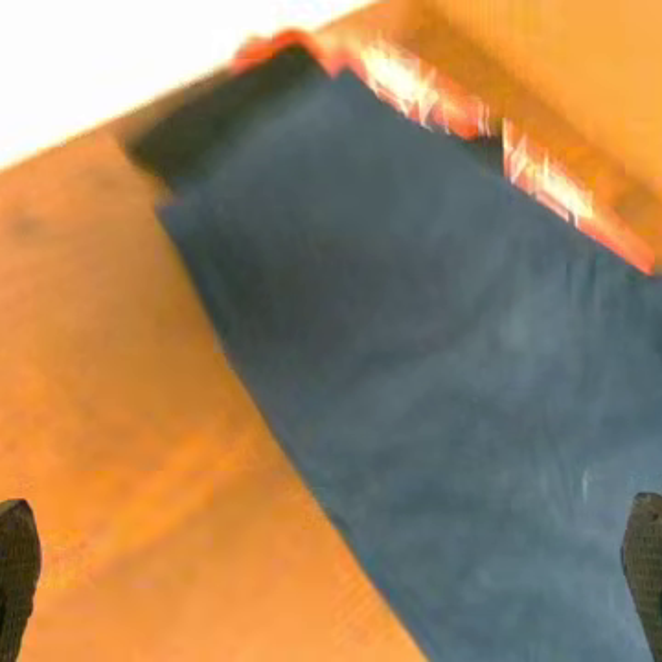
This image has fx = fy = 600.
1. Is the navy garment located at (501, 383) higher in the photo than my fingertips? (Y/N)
Y
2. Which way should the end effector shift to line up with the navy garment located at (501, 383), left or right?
right
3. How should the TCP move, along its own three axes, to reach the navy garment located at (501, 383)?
right 11.8 cm, down 13.3 cm and forward 28.6 cm
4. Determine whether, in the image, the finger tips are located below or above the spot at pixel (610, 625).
above
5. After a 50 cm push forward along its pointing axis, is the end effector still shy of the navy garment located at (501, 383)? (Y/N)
N
